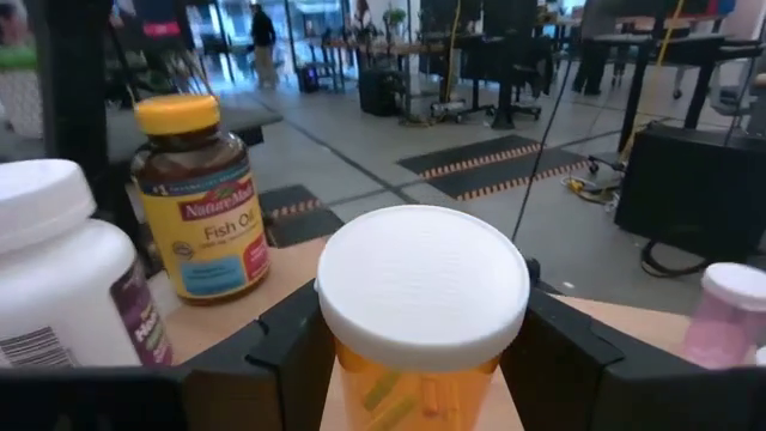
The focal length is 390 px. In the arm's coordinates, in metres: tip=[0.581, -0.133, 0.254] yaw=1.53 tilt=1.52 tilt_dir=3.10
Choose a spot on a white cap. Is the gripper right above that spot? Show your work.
White cap: pixel (424, 275)
Spot straight below the gripper: (417, 281)
Gap right in the image ≈ 0.000 m
Gap up in the image ≈ -0.022 m
Image right, in the arm's axes = (cos(yaw), sin(yaw)) = (cos(1.53), sin(1.53)) = (0.041, 0.999)
Image up, in the arm's axes = (-sin(yaw), cos(yaw)) = (-0.999, 0.041)
Move = gap right × image right + gap up × image up = 0.000 × (0.041, 0.999) + (-0.022) × (-0.999, 0.041) = (0.022, -0.001) m
Goal = tip + move = (0.581, -0.133) + (0.022, -0.001) = (0.603, -0.134) m
Length of the move = √(0.022² + (-0.001)²) = 0.022 m
Lined up (within 0.02 m)? 0.022 ≥ 0.02, so no
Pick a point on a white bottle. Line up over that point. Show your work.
White bottle: pixel (78, 311)
Spot straight below the gripper: (417, 281)
Gap right in the image ≈ -0.122 m
Gap up in the image ≈ 0.022 m, after correcting for the viewing angle (in raw pixels, the point is below the landing spot)
Image right, in the arm's axes = (cos(yaw), sin(yaw)) = (cos(1.53), sin(1.53)) = (0.041, 0.999)
Image up, in the arm's axes = (-sin(yaw), cos(yaw)) = (-0.999, 0.041)
Move = gap right × image right + gap up × image up = -0.122 × (0.041, 0.999) + 0.022 × (-0.999, 0.041) = (-0.027, -0.121) m
Goal = tip + move = (0.581, -0.133) + (-0.027, -0.121) = (0.554, -0.254) m
Length of the move = √((-0.027)² + (-0.121)²) = 0.124 m
Lined up before the move (within 0.02 m)? 0.124 ≥ 0.02, so no
